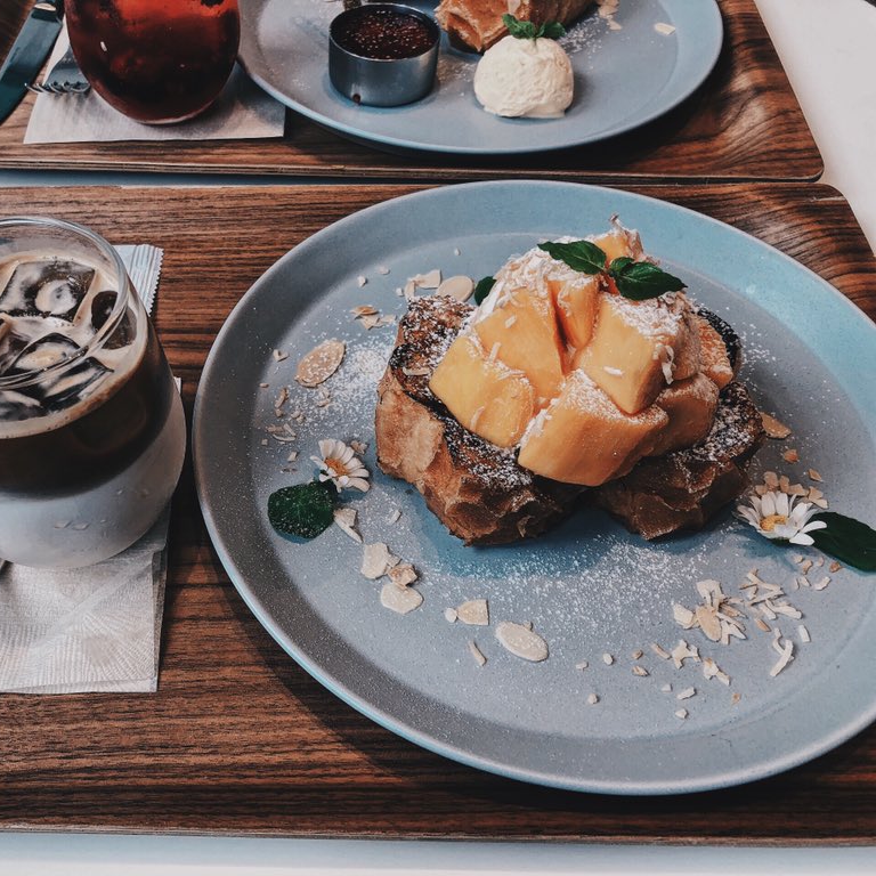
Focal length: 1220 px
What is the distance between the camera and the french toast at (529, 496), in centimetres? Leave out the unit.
40.8
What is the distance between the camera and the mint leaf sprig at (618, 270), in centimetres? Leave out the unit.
40.3
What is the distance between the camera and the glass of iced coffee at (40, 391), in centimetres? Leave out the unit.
34.5
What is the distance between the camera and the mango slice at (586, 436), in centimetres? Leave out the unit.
38.8
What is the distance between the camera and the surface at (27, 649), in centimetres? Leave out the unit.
39.6
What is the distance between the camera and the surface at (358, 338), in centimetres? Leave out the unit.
48.7
